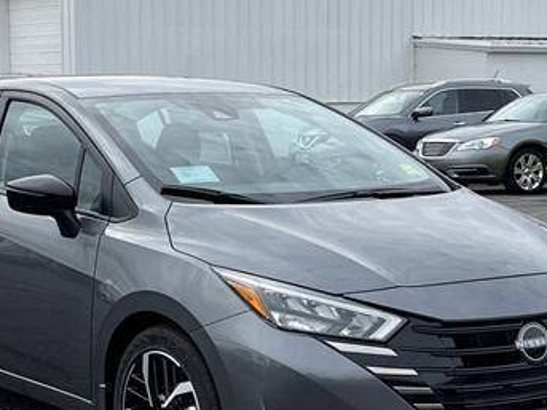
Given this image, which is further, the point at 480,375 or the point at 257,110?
the point at 257,110

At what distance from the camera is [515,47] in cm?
2792

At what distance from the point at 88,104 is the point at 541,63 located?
2472 centimetres

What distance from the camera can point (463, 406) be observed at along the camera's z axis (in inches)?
154

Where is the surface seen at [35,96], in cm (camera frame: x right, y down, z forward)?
(-104, -47, 535)

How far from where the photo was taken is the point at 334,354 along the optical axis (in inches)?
152

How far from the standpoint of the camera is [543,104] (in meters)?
19.2

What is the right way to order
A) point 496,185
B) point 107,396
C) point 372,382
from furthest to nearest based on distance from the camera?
point 496,185 → point 107,396 → point 372,382

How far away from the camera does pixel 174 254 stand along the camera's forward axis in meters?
4.29

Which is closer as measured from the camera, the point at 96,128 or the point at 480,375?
the point at 480,375

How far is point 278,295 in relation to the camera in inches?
157

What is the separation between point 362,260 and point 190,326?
61cm

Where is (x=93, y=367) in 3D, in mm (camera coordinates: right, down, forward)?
(-675, 609, 4586)

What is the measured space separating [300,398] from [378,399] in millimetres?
243

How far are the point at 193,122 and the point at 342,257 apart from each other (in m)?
1.30

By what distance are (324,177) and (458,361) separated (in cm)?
132

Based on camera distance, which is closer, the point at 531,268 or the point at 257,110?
the point at 531,268

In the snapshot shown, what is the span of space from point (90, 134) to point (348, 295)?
149 cm

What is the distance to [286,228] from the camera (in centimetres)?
435

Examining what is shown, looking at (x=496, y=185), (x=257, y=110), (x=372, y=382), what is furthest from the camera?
(x=496, y=185)

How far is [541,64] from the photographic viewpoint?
94.2 feet

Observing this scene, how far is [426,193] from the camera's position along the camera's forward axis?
5094 millimetres

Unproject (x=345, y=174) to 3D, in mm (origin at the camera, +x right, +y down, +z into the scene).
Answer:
(295, -124, 5116)
